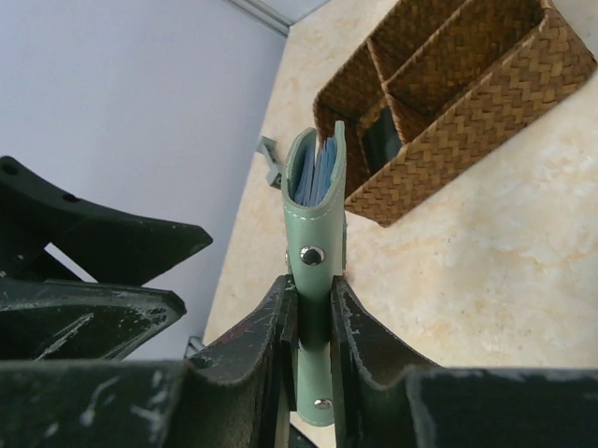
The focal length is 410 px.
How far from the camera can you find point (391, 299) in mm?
440

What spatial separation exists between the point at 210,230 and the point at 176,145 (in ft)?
0.621

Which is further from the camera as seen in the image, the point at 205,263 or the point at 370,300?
the point at 205,263

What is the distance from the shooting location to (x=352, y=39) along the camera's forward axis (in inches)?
26.00

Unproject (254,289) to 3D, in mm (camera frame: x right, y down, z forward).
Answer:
(-76, 114, 703)

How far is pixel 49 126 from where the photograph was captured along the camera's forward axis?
0.724 meters

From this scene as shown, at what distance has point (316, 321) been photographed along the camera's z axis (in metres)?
0.133

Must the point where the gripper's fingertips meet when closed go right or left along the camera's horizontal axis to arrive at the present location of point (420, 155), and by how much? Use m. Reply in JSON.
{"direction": "right", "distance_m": 0.110}

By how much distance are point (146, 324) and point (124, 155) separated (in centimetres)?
68.6

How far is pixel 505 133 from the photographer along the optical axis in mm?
360

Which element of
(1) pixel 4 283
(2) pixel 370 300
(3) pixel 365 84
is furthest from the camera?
(3) pixel 365 84

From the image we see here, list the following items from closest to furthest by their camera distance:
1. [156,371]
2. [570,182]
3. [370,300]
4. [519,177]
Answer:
[156,371] → [570,182] → [519,177] → [370,300]

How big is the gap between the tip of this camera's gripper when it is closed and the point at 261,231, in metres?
0.600

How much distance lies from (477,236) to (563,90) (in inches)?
5.65

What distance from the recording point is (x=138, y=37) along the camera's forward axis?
31.07 inches

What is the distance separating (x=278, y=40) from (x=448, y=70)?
62.5 centimetres

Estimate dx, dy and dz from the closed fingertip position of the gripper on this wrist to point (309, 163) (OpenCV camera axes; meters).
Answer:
(-0.002, -0.042, -0.013)

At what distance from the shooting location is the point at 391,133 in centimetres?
50.4

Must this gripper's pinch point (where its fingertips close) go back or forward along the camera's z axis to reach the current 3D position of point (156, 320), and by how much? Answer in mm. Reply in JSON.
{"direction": "forward", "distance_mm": 30}

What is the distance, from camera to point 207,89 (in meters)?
0.863

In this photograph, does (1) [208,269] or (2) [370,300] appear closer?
(2) [370,300]

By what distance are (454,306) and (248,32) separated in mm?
776

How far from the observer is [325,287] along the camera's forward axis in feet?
0.412

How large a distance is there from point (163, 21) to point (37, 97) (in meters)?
0.275

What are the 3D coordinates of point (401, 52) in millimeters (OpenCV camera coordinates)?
(126, -211, 491)

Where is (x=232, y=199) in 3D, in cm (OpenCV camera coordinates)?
(-14.6, -5.4, 90.4)

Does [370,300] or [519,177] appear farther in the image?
[370,300]
